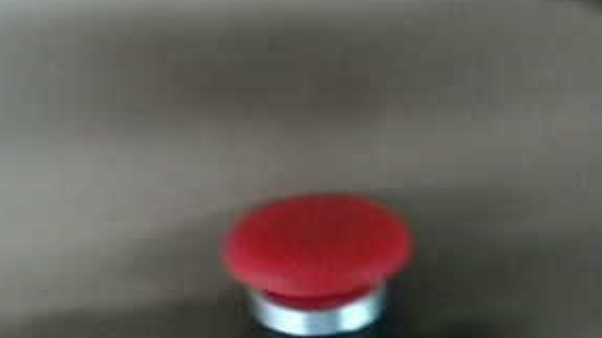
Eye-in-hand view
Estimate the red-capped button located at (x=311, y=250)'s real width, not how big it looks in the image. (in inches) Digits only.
1.5
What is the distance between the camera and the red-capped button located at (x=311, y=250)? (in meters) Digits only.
0.169
